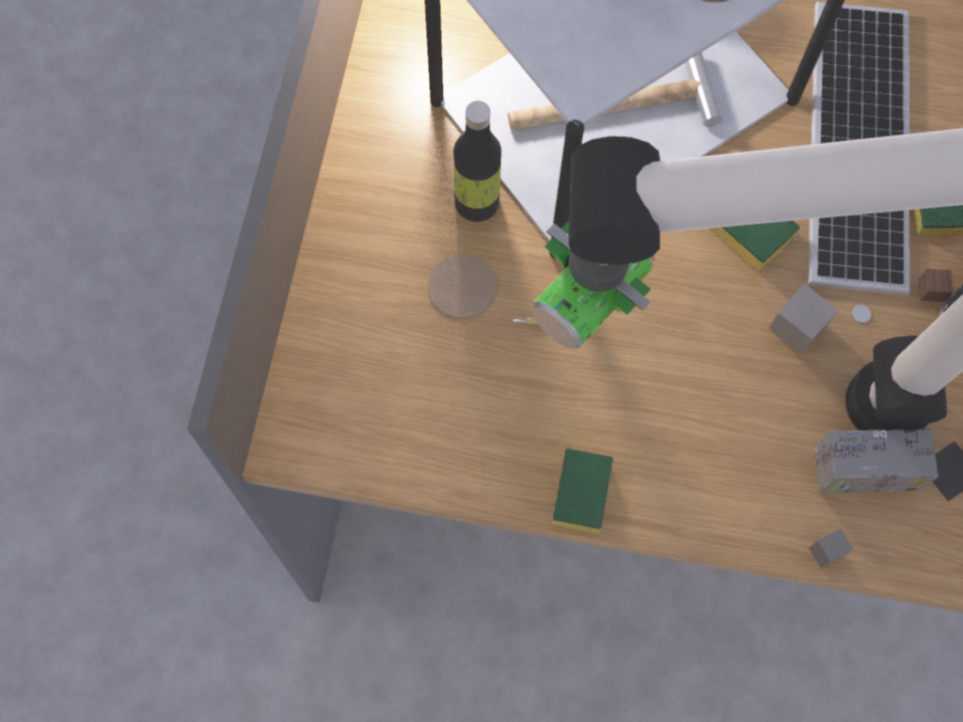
The camera depth at the keyboard at x=858, y=109 is 1.76 m.
Seen from the camera, the tile at x=950, y=471 lies at a depth of 1.60 m.
The distance separating pixel x=710, y=212 and the box at x=876, y=461 is roughly 0.57 m.
Of pixel x=710, y=212 and pixel x=938, y=456, the one farther from the camera is pixel x=938, y=456.
